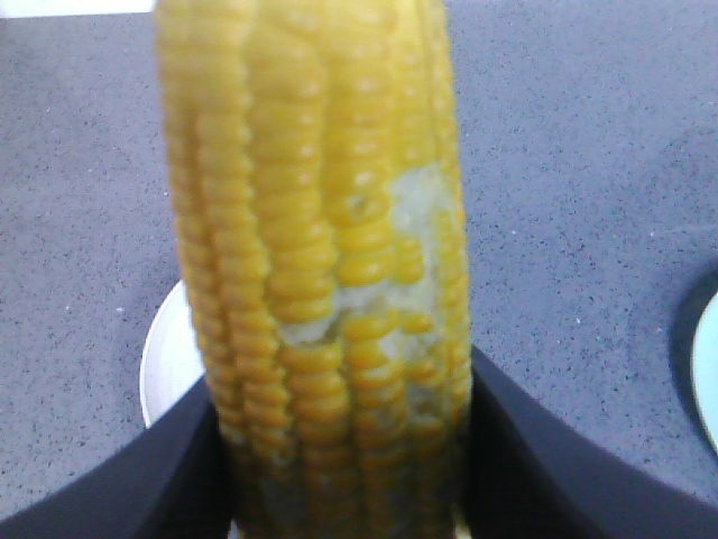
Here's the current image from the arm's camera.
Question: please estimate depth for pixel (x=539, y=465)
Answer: Around 2.8 in.

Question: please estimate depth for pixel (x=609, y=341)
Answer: Around 16.2 in.

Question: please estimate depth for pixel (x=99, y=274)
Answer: Around 17.3 in.

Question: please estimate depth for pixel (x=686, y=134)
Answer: Around 19.4 in.

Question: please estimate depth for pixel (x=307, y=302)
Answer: Around 3.1 in.

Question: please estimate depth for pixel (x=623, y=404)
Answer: Around 15.5 in.

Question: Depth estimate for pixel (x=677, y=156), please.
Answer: 19.0 in, roughly.

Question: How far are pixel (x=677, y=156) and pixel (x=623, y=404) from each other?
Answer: That's roughly 9.0 in.

